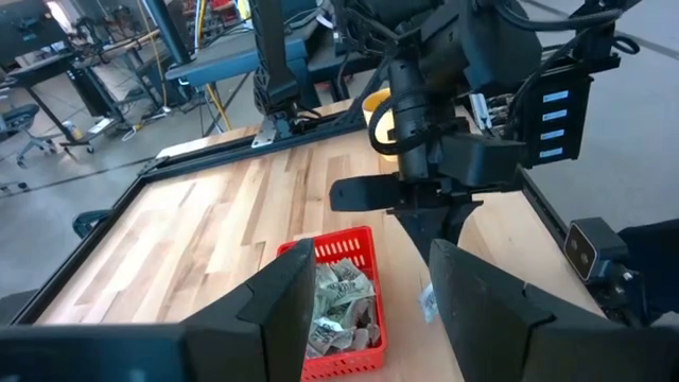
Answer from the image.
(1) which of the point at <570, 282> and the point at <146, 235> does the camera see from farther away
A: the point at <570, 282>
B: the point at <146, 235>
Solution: B: the point at <146, 235>
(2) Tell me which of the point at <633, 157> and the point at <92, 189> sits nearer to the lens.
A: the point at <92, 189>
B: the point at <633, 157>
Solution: B: the point at <633, 157>
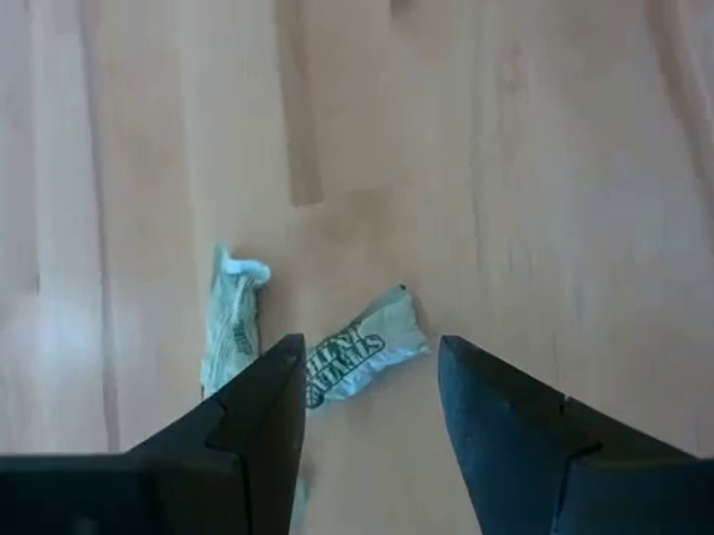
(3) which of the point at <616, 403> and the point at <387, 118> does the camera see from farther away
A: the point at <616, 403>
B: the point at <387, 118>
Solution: B: the point at <387, 118>
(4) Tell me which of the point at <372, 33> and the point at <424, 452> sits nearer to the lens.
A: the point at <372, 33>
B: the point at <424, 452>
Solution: B: the point at <424, 452>
